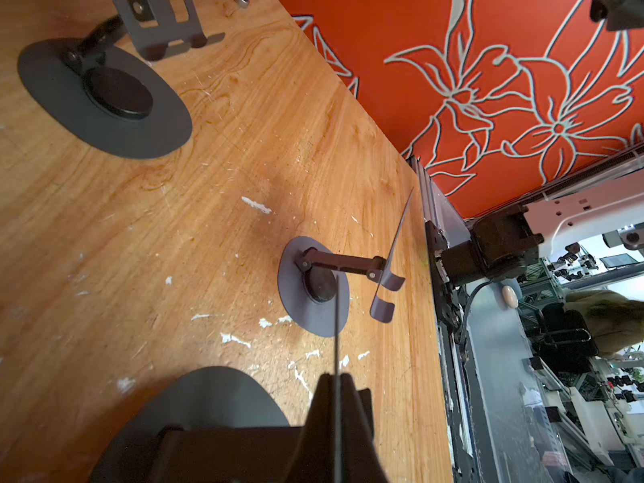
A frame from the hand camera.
1. Give the 3D distance separating the point at x=479, y=360 and the point at x=579, y=343. Report lengths in inches. Use a full sentence.
The straight-line distance between the point at x=479, y=360 and the point at x=579, y=343 is 100.7 inches.
2. quick check: the point at x=579, y=343 or the point at x=222, y=79 closer to cam? Use a full sentence.
Of the two, the point at x=579, y=343 and the point at x=222, y=79, the one nearest the camera is the point at x=222, y=79.
3. From where this photo was taken, how far away is the point at x=479, y=360? Report lengths in inches. Use a full sentence.
The camera is separated from the point at x=479, y=360 by 17.7 inches.
